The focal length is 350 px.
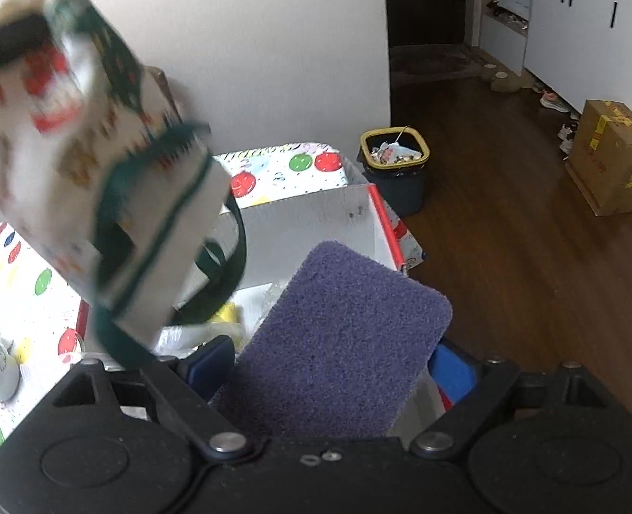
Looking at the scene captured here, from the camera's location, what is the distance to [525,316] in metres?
1.028

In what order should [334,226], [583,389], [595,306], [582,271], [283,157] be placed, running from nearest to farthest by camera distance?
[583,389]
[334,226]
[283,157]
[595,306]
[582,271]

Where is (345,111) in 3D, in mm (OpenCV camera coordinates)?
(106, -547, 1243)

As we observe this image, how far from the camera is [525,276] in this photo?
111.9 centimetres

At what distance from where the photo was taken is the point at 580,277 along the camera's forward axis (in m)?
1.064

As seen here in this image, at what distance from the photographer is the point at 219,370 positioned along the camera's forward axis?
0.386ft

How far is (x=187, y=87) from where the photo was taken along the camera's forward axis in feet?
3.511

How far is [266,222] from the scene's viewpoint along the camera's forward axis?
1.015 ft

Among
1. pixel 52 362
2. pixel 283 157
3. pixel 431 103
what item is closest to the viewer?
pixel 52 362

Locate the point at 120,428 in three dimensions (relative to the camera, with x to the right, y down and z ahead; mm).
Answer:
(-38, 33, 55)

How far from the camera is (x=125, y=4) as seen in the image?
2.535ft

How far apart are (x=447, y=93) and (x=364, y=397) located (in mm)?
2271

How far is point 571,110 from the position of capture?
160.8 cm

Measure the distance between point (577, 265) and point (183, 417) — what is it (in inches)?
57.91

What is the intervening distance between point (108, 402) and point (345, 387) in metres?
0.078

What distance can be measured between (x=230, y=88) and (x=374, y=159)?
0.576 meters

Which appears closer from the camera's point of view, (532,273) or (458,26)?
(532,273)

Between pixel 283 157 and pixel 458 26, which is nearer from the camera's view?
pixel 283 157

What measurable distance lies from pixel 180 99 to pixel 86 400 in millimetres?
1263

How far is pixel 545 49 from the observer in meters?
1.525

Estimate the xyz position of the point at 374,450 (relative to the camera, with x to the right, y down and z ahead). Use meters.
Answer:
(0.010, 0.034, 0.055)

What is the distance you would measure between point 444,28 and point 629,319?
99.79 inches

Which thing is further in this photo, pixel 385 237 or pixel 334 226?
pixel 334 226
